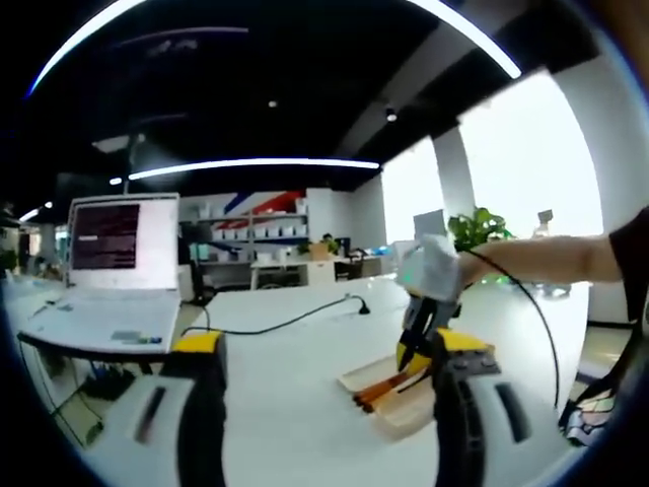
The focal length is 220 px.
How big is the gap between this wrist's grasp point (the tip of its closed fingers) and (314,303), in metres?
0.674

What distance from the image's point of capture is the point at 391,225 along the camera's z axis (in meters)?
4.187

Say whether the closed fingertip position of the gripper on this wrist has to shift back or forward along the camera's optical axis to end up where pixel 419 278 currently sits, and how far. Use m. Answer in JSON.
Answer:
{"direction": "forward", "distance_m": 0.101}

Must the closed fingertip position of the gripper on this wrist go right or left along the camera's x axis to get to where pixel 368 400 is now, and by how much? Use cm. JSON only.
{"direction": "right", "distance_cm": 5.4}

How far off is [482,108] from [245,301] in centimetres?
317.2

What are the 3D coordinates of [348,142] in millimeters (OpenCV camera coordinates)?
(317, -1716, 3449)

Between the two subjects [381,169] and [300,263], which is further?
[381,169]

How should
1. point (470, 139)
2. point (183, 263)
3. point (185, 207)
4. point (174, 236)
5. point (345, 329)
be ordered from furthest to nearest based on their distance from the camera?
1. point (185, 207)
2. point (183, 263)
3. point (470, 139)
4. point (345, 329)
5. point (174, 236)

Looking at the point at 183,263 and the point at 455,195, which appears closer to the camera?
the point at 455,195

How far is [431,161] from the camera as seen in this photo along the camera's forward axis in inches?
118.30

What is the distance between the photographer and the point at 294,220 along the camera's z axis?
5078 mm

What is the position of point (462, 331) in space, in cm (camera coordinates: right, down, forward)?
(30.3, 20.8, 38.3)

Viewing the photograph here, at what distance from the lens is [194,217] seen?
4.359 m

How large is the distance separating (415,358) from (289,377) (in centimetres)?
20.4

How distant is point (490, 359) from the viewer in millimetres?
64

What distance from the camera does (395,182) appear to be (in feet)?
12.967

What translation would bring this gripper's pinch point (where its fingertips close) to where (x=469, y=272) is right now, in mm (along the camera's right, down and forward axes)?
(181, -9, 104)

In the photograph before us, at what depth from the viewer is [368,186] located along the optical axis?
4.931m

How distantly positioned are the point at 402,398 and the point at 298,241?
4857 millimetres

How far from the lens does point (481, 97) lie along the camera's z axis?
5.547 ft

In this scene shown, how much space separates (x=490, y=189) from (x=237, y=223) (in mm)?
4985

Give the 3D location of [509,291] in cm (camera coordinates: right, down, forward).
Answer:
(65.2, 18.7, 54.9)

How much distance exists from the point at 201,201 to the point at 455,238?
17.349 feet

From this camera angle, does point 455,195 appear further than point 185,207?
No

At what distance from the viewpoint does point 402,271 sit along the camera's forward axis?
25.4cm

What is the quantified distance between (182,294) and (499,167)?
16.136 feet

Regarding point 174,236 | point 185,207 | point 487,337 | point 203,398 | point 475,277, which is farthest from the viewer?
point 185,207
